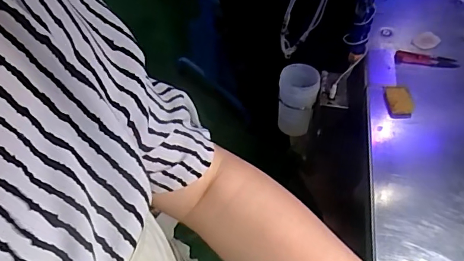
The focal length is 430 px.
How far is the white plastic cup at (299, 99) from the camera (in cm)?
82.1
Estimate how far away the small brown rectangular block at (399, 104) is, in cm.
66.0
